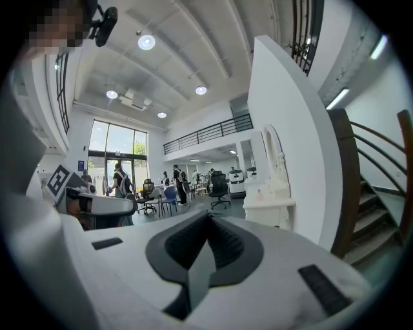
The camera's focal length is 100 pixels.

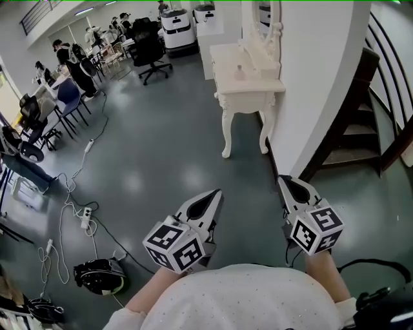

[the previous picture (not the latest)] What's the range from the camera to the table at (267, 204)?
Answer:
~74 centimetres
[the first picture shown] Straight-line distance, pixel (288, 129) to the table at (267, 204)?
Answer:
~64 centimetres
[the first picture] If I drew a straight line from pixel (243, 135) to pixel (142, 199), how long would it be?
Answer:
~485 centimetres
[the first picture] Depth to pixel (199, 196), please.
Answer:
~458 centimetres
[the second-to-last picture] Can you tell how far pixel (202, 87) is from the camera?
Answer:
~391 centimetres
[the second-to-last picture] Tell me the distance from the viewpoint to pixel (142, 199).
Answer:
~279 centimetres
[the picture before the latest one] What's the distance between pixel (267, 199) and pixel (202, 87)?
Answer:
~506 centimetres
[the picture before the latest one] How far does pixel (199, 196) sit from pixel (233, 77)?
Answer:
~678 centimetres
